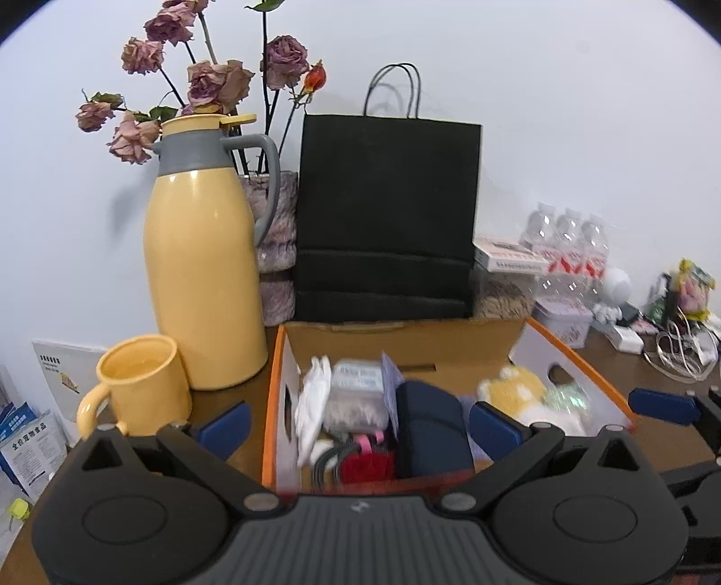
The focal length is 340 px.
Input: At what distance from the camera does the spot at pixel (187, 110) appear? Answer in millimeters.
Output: 308 millimeters
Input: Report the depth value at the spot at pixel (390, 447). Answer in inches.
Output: 10.9 inches
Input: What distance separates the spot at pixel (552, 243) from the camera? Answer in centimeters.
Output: 52.0 centimeters
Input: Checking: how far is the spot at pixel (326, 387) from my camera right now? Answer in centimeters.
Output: 27.0 centimeters
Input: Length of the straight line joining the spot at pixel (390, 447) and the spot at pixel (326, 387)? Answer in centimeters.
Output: 7.8 centimeters
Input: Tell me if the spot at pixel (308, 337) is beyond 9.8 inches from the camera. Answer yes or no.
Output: Yes
